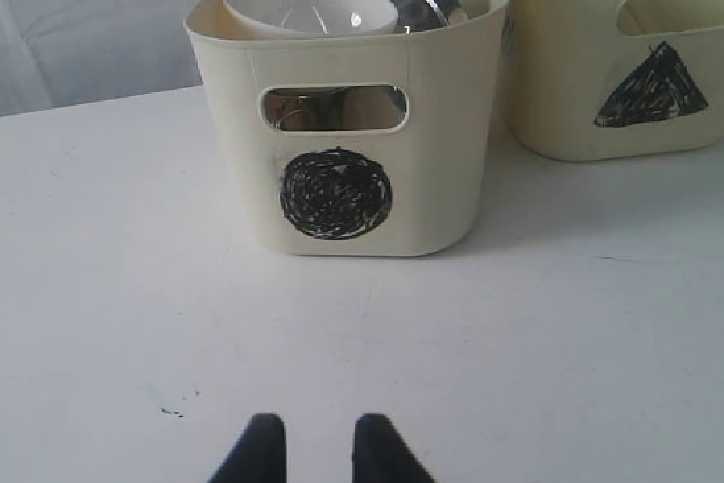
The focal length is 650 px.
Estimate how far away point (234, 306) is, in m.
0.42
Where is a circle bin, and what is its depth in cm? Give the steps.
Position in the image: (347, 144)
Edges: (216, 128), (488, 128)
Span in the image = 488 - 216 = 272 px
Physical span ≈ 16.0 cm
Distance from the camera = focal length · physical span / span in the image = 650 · 16.0 / 272 = 38.2 cm
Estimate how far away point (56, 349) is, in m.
0.41
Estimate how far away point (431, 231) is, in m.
0.42
